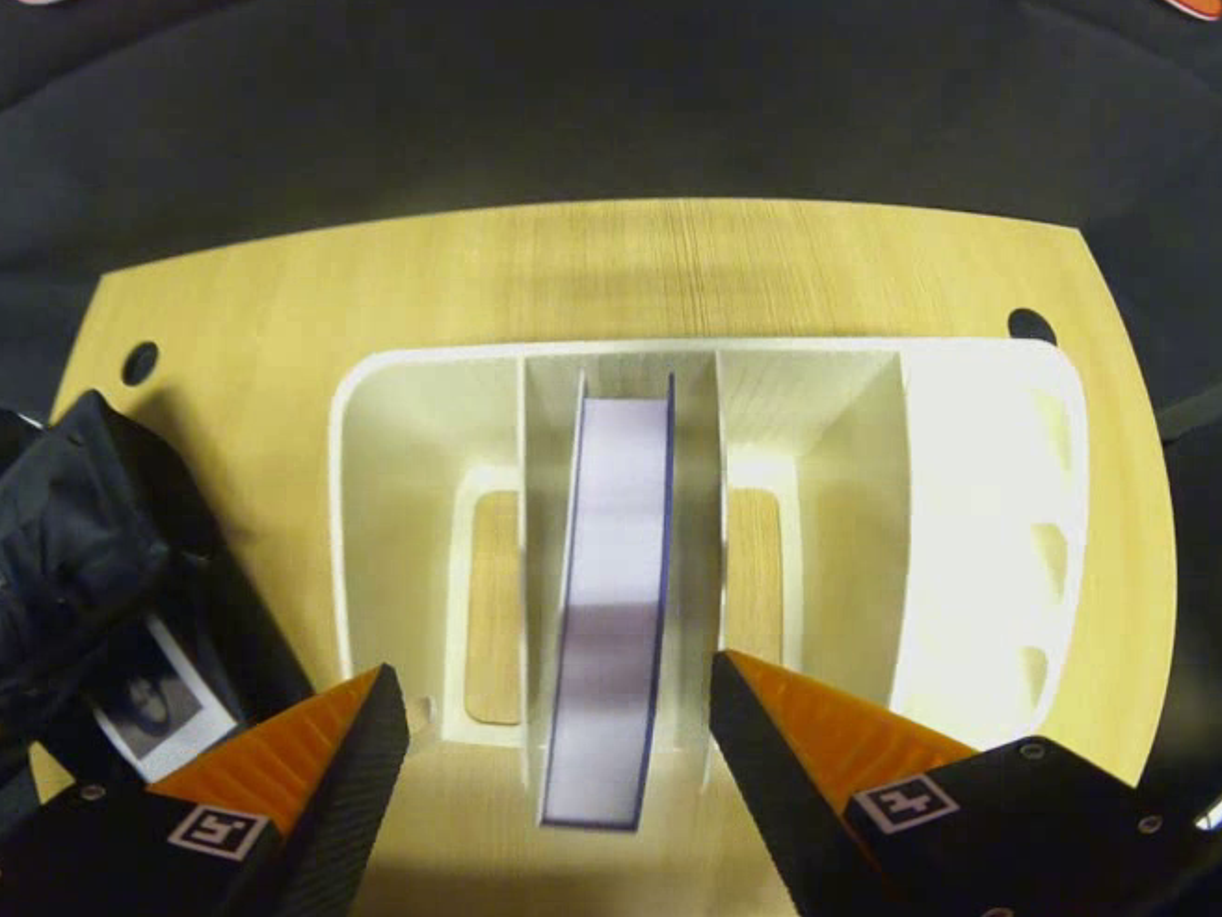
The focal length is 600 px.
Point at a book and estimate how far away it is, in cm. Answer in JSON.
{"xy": [609, 599], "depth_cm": 16.4}
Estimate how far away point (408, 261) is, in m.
0.511
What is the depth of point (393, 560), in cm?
31.1
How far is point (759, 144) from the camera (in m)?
0.361
